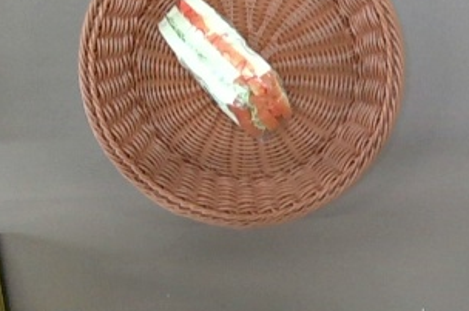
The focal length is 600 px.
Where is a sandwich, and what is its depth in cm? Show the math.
Position in the image: (226, 60)
Opposite edges: (202, 85), (245, 44)
Size in pixels = √((245 - 202)² + (85 - 44)²) = 59 px
Real size ≈ 5.0 cm
Depth = focal length × real size / size in pixels = 600 × 5.0 / 59 = 50.8 cm
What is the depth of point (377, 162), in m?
0.614
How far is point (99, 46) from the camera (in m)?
0.541
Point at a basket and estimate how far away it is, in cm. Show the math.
Position in the image: (131, 133)
Opposite edges: (83, 104), (398, 26)
Size in pixels = √((398 - 83)² + (104 - 26)²) = 325 px
Real size ≈ 29.2 cm
Depth = focal length × real size / size in pixels = 600 × 29.2 / 325 = 53.9 cm
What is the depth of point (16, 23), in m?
0.585
